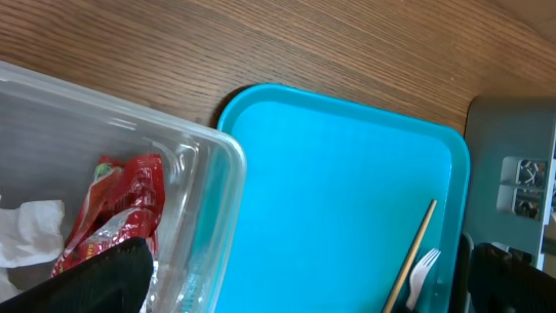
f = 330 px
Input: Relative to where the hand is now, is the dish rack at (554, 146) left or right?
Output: Right
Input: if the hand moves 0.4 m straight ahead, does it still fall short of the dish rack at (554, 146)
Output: Nope
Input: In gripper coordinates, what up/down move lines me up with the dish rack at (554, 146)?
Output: 0.081 m down
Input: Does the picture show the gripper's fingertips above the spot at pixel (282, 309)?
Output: Yep
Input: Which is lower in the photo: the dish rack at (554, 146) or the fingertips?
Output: The fingertips
